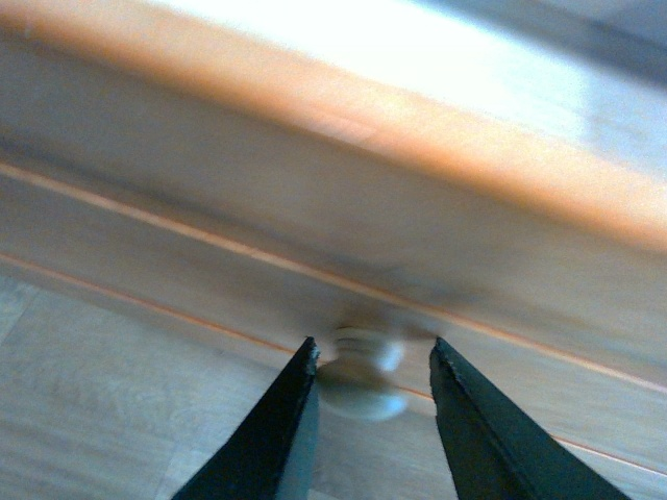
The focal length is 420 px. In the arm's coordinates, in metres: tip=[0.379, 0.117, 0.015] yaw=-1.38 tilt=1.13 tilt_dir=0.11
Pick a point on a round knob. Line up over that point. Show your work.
Round knob: at (363, 373)
Going straight down, the gripper lands at: (366, 348)
Offset right in the picture ~ -0.003 m
Offset up in the picture ~ -0.011 m
Picture right, in the arm's axes = (cos(yaw), sin(yaw)) = (cos(-1.38), sin(-1.38)) = (0.190, -0.982)
Picture up, in the arm's axes = (-sin(yaw), cos(yaw)) = (0.982, 0.190)
Move = offset right * picture right + offset up * picture up = -0.003 * (0.190, -0.982) + (-0.011) * (0.982, 0.190) = (-0.011, 0.001) m
Target = tip + move = (0.379, 0.117) + (-0.011, 0.001) = (0.368, 0.118) m
Distance to move = sqrt((-0.011)**2 + 0.001**2) = 0.011 m
Lined up before moving (within 0.02 m)? 0.011 < 0.02, so yes
